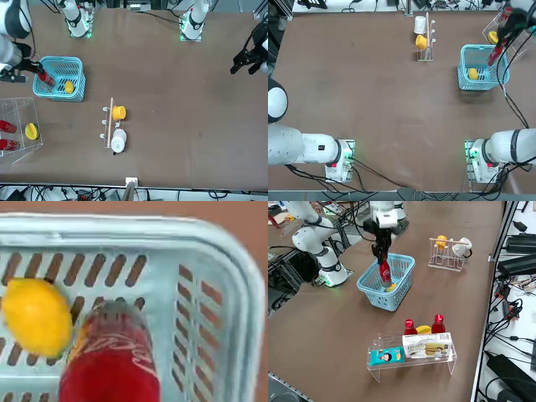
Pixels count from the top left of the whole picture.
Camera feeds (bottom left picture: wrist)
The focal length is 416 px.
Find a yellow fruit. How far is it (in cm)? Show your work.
Location: (37, 316)
Edge pixels: (34, 354), (39, 279)
Size in the image = sqrt((39 - 34)^2 + (354 - 279)^2) = 75 px
Actual size ≈ 7.5 cm
Depth = focal length * actual size / size in the image = 416 * 7.5 / 75 = 41.6 cm
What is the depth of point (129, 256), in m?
0.44
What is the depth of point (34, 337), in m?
0.40
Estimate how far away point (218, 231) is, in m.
0.26
